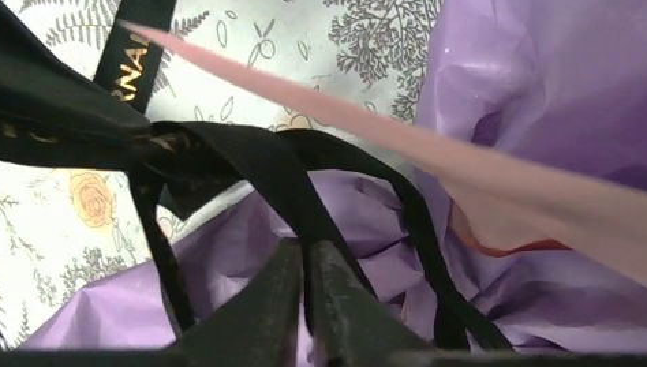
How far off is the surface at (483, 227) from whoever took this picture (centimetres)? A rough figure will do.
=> Its depth is about 14 cm.
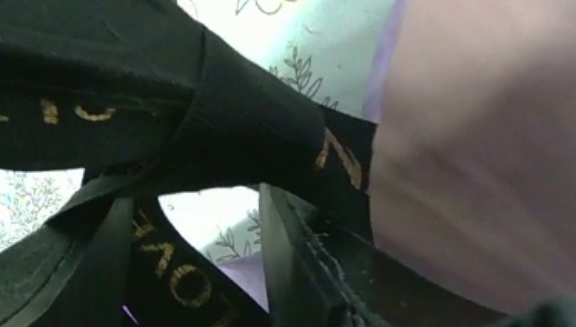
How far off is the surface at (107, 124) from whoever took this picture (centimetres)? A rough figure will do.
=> Its depth is about 9 cm.
